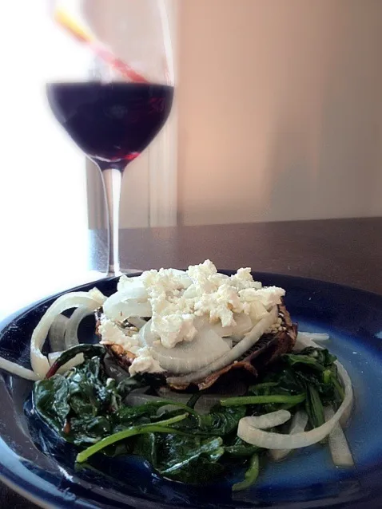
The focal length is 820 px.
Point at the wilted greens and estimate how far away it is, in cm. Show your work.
Position in the image: (179, 424)
Edges: (47, 421), (337, 407)
Size in the image = √((337 - 47)² + (421 - 407)²) = 290 px
True size ≈ 15.2 cm
Distance from the camera = focal length × true size / size in the image = 820 × 15.2 / 290 = 43.0 cm
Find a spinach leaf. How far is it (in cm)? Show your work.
Position in the image: (192, 459)
Edges: (161, 463), (222, 454)
Size in the image = √((222 - 161)² + (463 - 454)²) = 62 px
True size ≈ 3.0 cm
Distance from the camera = focal length × true size / size in the image = 820 × 3.0 / 62 = 39.7 cm
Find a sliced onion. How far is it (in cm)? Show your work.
Position in the image: (298, 437)
Edges: (252, 444), (352, 400)
Size in the image = √((352 - 252)² + (444 - 400)²) = 109 px
True size ≈ 5.5 cm
Distance from the camera = focal length × true size / size in the image = 820 × 5.5 / 109 = 41.4 cm
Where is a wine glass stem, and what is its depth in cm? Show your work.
Position in the image: (113, 216)
Edges: (112, 168), (114, 274)
Size in the image = √((114 - 112)² + (274 - 168)²) = 106 px
True size ≈ 8.0 cm
Distance from the camera = focal length × true size / size in the image = 820 × 8.0 / 106 = 61.9 cm
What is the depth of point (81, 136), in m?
0.59
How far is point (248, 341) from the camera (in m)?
0.46
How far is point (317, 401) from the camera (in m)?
0.45
